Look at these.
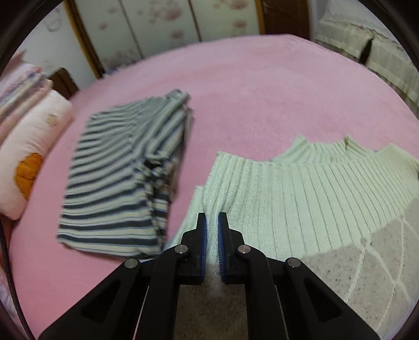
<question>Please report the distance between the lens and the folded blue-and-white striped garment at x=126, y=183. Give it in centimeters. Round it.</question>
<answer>15</answer>
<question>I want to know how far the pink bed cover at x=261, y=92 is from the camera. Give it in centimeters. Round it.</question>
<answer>27</answer>
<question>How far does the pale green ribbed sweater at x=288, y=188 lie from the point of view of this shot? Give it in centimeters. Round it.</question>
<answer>13</answer>
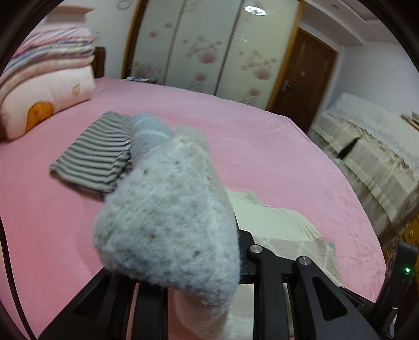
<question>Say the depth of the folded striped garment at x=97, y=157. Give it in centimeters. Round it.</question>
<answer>29</answer>
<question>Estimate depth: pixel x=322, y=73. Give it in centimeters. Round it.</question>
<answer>188</answer>
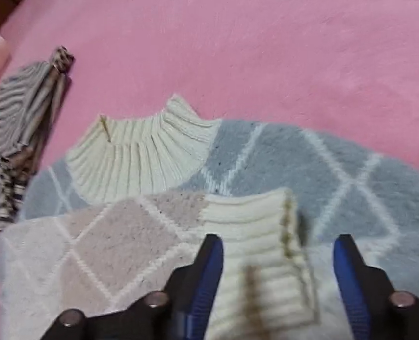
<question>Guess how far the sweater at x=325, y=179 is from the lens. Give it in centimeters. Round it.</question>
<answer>16</answer>
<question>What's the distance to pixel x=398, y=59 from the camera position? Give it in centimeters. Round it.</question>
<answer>17</answer>
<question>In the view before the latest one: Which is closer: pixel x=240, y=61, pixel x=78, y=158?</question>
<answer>pixel x=78, y=158</answer>
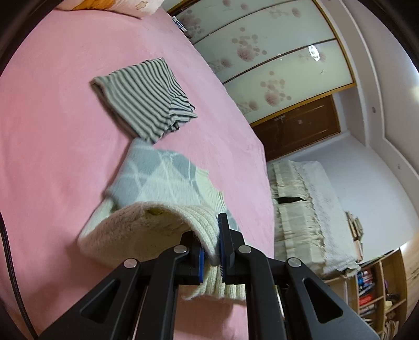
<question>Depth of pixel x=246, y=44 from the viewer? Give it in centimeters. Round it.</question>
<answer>149</answer>
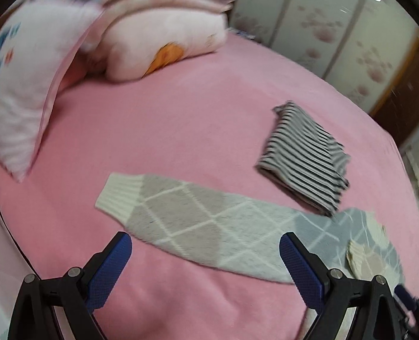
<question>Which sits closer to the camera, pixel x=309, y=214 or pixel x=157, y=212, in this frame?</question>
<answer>pixel x=157, y=212</answer>
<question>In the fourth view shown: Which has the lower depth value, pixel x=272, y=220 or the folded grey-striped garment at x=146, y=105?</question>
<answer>folded grey-striped garment at x=146, y=105</answer>
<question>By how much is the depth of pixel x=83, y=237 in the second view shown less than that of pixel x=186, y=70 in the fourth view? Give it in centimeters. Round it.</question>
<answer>55</answer>
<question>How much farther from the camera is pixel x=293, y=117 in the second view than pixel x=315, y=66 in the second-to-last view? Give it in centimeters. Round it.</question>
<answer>108</answer>
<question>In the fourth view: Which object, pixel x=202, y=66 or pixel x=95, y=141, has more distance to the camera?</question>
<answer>pixel x=202, y=66</answer>
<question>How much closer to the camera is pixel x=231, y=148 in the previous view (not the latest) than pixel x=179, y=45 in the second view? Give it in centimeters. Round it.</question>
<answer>72</answer>
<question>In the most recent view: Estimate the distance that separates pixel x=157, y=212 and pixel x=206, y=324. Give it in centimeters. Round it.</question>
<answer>19</answer>
